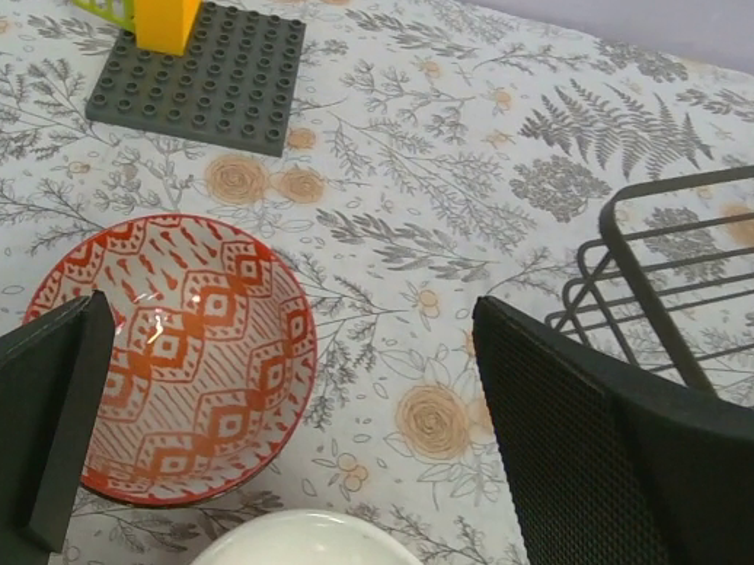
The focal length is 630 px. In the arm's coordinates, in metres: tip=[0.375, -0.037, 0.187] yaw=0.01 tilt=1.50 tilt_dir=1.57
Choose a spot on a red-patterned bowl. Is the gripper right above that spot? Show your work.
Red-patterned bowl: pixel (179, 372)
Where the gripper would land: (244, 448)
Gap right in the image ≈ -0.030 m
Gap up in the image ≈ 0.042 m
Image right, in the arm's axes = (cos(yaw), sin(yaw)) = (cos(0.01), sin(0.01)) = (1.000, 0.010)
Image up, in the arm's axes = (-sin(yaw), cos(yaw)) = (-0.010, 1.000)
Move = gap right · image right + gap up · image up = -0.030 · (1.000, 0.010) + 0.042 · (-0.010, 1.000) = (-0.030, 0.042) m
Target = tip + move = (0.375, -0.037) + (-0.030, 0.042) = (0.345, 0.005) m
Length of the move = √((-0.030)² + 0.042²) = 0.052 m
Lined up (within 0.02 m)? 0.052 ≥ 0.02, so no
